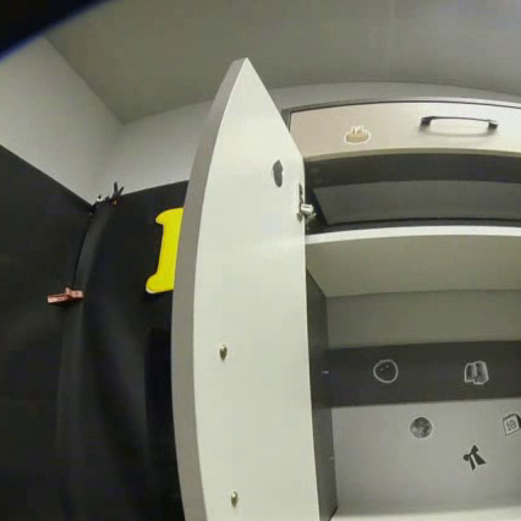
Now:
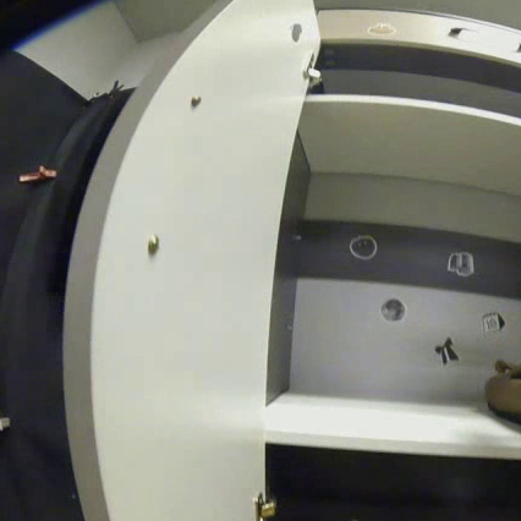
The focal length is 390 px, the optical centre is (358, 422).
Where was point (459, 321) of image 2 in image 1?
[481, 427]
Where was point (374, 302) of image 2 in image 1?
[403, 422]
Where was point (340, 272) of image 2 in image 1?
[368, 398]
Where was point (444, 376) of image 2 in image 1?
[474, 481]
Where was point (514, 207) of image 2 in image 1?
[515, 304]
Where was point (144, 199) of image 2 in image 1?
[218, 463]
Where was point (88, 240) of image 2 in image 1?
[193, 509]
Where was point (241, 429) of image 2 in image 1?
out of view
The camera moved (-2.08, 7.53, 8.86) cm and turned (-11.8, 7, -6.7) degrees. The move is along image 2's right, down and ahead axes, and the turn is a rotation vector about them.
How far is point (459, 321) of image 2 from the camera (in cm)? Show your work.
In image 1: (481, 427)
Lens distortion: too large to triangulate
Depth by eye ~ 62.2 cm
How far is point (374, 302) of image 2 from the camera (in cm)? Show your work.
In image 1: (403, 422)
Lens distortion: too large to triangulate
Depth by eye ~ 61.2 cm
